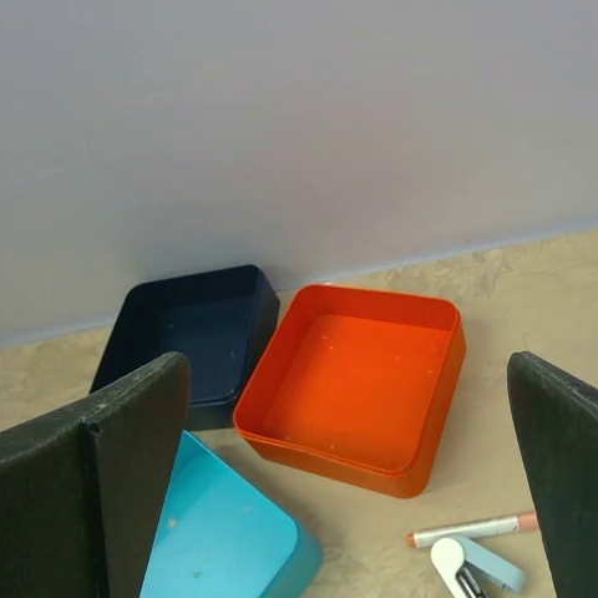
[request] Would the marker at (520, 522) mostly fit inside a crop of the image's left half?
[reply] no
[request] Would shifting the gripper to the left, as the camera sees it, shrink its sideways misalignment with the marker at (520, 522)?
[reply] no
